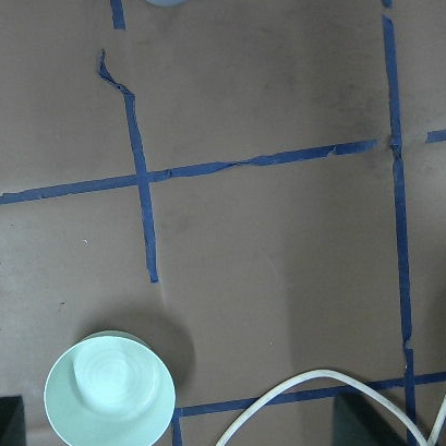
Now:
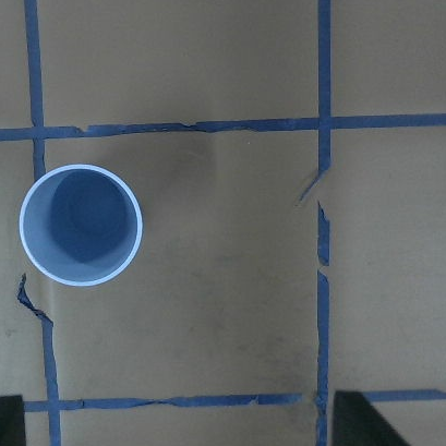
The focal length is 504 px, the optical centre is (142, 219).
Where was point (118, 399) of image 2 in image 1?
[202, 165]
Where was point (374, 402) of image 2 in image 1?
[445, 141]
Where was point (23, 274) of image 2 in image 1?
[102, 49]
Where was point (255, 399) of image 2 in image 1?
[333, 150]
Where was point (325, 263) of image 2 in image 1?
[388, 5]
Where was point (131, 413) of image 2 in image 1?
[216, 177]
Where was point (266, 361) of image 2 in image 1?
[340, 110]
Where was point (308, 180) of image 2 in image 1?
out of view
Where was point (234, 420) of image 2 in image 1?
[315, 173]
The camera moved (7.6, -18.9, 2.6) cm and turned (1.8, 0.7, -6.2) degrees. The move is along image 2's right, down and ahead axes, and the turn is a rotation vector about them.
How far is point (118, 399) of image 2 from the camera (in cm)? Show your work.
Match in image 1: (202, 165)
Lens distortion: small
With the camera's turn undone = (202, 165) rotated by (-1.8, -0.7, 6.2) degrees = (200, 187)
Disparity in y = 187 - 399 = -212 px
Pixels from centre = 187 - 219 = -32 px
Depth = (focal length * move down - pixels from centre * move ahead) / disparity = (504 * (-18.9) - (-32) * 2.6) / (-212) = (-9525.6 - (-83.2)) / (-212) = -9442.4 / (-212) = 44.5 cm
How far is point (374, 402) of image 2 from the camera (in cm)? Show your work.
Match in image 1: (445, 141)
Lens distortion: small
With the camera's turn undone = (445, 141) rotated by (-1.8, -0.7, 6.2) degrees = (441, 190)
Disparity in y = 190 - 402 = -212 px
Pixels from centre = 190 - 219 = -29 px
Depth = (focal length * move down - pixels from centre * move ahead) / disparity = (504 * (-18.9) - (-29) * 2.6) / (-212) = (-9525.6 - (-75.4)) / (-212) = -9450.2 / (-212) = 44.6 cm
